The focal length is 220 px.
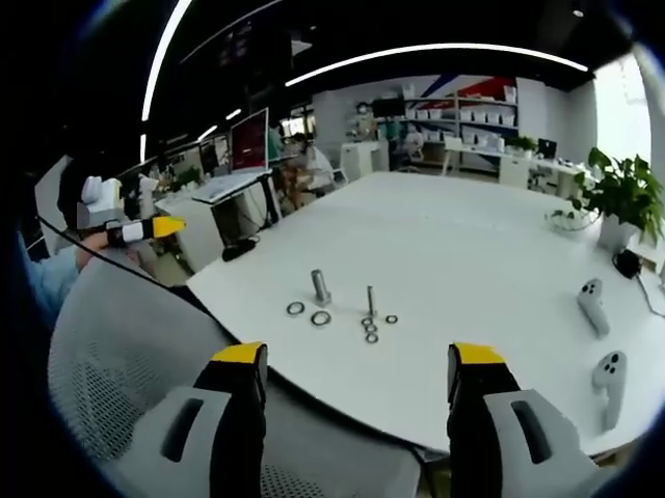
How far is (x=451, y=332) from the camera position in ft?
0.954

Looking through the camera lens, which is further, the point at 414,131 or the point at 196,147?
the point at 414,131

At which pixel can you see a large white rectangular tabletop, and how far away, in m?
(457, 270), 0.414 m

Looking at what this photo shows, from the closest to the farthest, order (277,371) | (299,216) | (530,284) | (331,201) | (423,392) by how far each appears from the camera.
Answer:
1. (423,392)
2. (277,371)
3. (530,284)
4. (299,216)
5. (331,201)

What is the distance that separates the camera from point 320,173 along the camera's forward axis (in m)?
2.518

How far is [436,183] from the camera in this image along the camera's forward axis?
0.995 meters

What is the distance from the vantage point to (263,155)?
2.400ft

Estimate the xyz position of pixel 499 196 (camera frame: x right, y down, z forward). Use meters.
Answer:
(0.651, -0.233, 0.773)

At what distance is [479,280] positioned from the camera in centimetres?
37.5

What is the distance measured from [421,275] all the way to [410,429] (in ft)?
0.961

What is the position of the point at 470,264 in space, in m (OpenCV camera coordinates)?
(0.262, 0.030, 0.425)

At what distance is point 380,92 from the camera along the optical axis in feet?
16.054

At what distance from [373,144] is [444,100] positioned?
2.712 metres

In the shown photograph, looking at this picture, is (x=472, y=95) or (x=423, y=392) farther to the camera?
(x=472, y=95)

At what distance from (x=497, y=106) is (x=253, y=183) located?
19.064 feet

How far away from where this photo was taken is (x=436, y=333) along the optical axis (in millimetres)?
296

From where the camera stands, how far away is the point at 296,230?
0.693 meters

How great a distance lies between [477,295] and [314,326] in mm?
293

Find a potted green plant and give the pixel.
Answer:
[622, 202]

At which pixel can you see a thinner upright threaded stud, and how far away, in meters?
(370, 301), 0.336 meters
